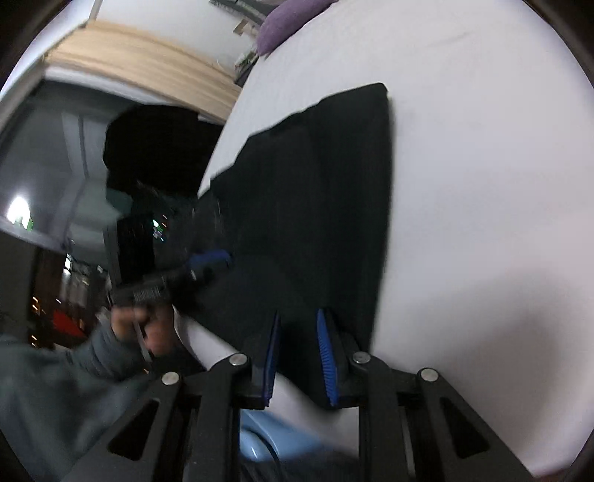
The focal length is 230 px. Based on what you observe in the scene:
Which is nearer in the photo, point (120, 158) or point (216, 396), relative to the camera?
point (216, 396)

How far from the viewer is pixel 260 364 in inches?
3.03

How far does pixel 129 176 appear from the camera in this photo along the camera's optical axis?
3.599 feet

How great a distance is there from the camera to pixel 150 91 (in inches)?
46.25

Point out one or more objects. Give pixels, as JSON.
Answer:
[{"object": "purple pillow", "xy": [290, 18]}, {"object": "pants", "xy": [334, 193]}, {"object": "bed", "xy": [482, 185]}]

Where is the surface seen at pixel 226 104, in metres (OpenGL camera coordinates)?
(-0.567, 1.230, -1.526)

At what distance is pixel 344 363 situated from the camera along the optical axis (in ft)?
0.251

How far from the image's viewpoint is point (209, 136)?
1.183 meters

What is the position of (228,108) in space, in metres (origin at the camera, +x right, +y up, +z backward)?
(-0.548, 1.199, -1.545)

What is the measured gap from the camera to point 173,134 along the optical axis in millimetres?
1080

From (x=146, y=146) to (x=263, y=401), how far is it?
1449mm

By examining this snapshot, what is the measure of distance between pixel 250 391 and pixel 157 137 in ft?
4.759

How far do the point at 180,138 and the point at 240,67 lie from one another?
3.422ft

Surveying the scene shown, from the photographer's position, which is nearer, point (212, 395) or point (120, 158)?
point (212, 395)

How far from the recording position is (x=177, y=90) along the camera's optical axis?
1277 mm

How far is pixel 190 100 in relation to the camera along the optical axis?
135.9cm

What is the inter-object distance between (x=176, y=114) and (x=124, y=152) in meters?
0.393

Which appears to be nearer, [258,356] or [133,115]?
[258,356]
